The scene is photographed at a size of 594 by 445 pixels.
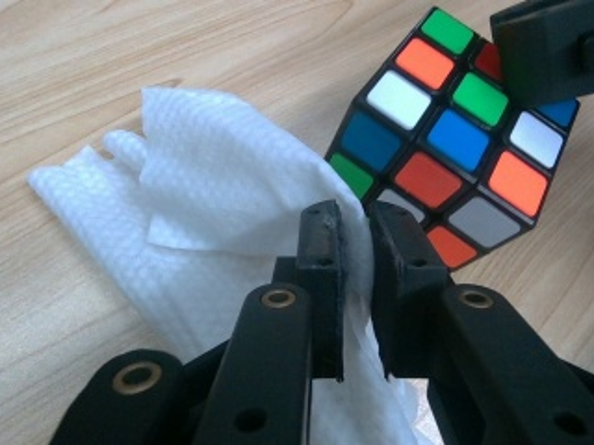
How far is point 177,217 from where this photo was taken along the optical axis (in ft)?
0.372

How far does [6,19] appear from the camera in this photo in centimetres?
16.2

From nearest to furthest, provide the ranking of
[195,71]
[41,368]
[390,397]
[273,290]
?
[273,290]
[390,397]
[41,368]
[195,71]

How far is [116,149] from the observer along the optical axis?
0.445 ft

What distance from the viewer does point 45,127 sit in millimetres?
147

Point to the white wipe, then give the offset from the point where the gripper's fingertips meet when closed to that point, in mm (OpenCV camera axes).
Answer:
[201, 199], offset (-40, -13, -6)

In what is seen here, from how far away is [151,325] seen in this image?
0.113m

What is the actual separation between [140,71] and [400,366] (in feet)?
0.487

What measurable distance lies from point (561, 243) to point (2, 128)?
221 mm

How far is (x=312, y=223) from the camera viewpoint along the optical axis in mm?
86

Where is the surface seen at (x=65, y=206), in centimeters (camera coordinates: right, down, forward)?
(-7.1, -0.5, 12.6)

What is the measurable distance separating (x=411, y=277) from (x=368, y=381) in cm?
3.7

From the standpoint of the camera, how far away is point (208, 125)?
3.90 inches

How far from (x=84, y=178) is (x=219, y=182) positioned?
0.055 metres

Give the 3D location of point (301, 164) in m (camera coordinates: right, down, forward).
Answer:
(0.001, -0.013, 0.090)

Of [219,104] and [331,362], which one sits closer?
[331,362]

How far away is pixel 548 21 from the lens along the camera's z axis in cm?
9.5

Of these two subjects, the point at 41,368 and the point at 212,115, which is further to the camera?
the point at 41,368
